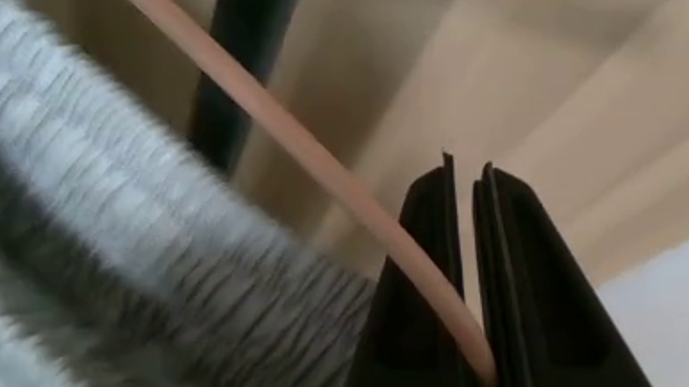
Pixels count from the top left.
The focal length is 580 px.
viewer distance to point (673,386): 91.4cm
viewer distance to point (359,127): 69.2cm
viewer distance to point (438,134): 71.8cm
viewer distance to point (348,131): 69.9cm
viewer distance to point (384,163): 76.9cm
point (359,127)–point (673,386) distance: 71.2cm
